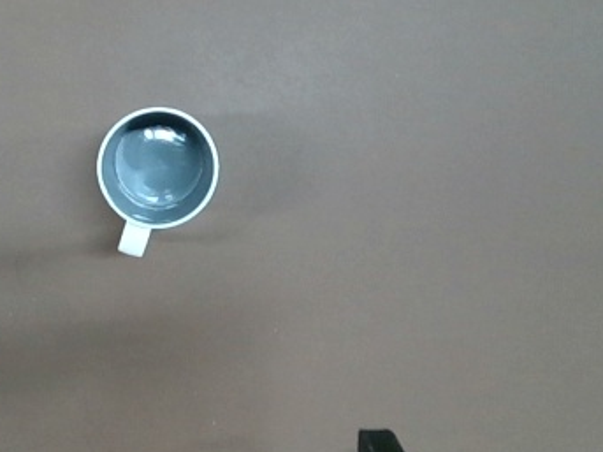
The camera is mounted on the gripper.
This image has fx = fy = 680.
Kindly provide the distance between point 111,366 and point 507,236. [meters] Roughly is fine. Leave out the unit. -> 0.36
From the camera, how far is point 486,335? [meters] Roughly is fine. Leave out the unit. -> 0.62
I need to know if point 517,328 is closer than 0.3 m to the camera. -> no
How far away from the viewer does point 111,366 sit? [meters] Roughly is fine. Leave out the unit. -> 0.56
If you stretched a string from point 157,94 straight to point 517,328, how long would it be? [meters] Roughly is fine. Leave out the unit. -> 0.37
